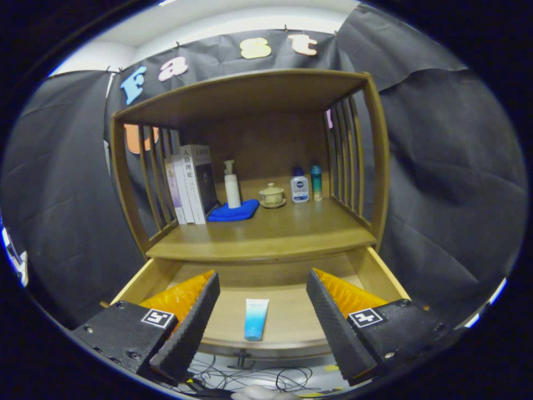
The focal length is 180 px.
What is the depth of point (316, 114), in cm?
54.1
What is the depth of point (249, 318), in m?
0.268
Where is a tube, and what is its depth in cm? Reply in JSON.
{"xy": [257, 304], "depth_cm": 30.5}
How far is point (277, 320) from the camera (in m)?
0.258
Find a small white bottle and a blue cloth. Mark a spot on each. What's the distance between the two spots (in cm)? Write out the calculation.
Small white bottle: pixel (298, 181), depth: about 58.6 cm
Blue cloth: pixel (225, 214), depth: about 52.7 cm
Offset in the image plane: about 26.3 cm
Depth offset = 58.6 - 52.7 = 5.9 cm
Total distance = sqrt(offset in the image plane^2 + depth offset^2) = sqrt(26.3^2 + 5.9^2) = 27.0 cm
